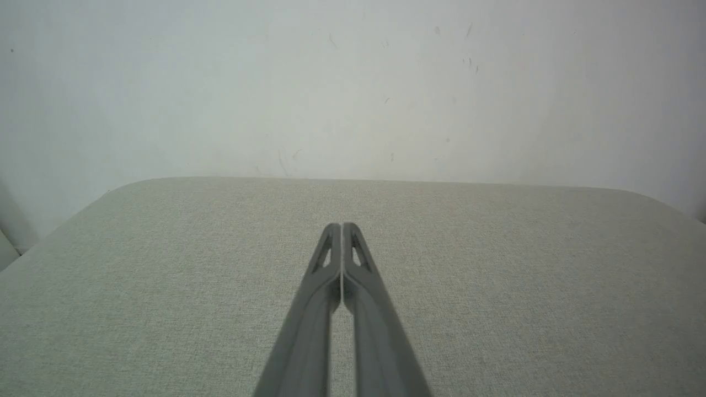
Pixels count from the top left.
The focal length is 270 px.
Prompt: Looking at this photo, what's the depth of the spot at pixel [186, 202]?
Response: About 15.7 in.

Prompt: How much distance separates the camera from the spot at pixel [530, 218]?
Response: About 15.2 in.

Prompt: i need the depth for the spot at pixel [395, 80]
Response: About 21.9 in.

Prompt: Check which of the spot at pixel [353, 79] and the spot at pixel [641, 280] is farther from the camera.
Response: The spot at pixel [353, 79].

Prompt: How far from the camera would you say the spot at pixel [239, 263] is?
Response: About 11.2 in.

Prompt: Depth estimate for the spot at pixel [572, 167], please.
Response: About 26.5 in.

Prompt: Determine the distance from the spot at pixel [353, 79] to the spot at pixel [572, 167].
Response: About 23.6 in.

